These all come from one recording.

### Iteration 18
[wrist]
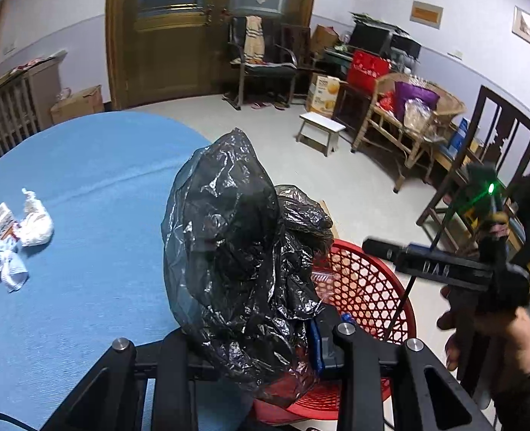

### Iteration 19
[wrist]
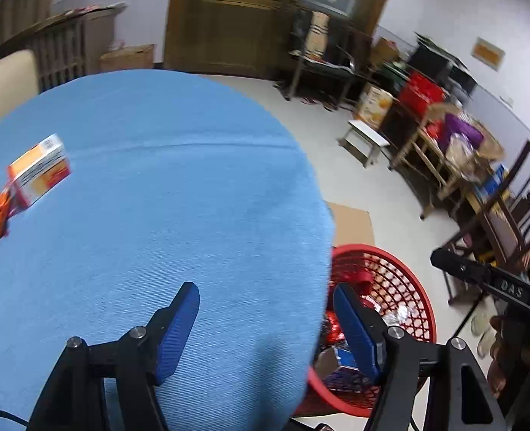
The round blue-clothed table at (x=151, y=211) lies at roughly 0.23 m from the camera.
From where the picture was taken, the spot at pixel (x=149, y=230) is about 0.21 m away.
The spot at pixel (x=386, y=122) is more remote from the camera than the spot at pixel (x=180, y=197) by 1.49 m.
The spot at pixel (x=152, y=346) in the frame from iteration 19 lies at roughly 0.06 m from the camera.
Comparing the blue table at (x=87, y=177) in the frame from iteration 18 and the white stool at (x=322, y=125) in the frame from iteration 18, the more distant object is the white stool.
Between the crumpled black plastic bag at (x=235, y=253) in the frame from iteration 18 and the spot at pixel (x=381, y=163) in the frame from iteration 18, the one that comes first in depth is the crumpled black plastic bag at (x=235, y=253) in the frame from iteration 18.
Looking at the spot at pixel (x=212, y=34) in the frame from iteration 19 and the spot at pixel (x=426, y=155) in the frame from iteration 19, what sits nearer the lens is the spot at pixel (x=426, y=155) in the frame from iteration 19.
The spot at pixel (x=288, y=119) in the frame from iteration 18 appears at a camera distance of 2.06 m.
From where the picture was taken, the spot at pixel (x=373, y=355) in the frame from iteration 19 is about 0.06 m away.
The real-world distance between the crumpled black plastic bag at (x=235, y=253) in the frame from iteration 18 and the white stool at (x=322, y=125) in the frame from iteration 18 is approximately 1.64 m.
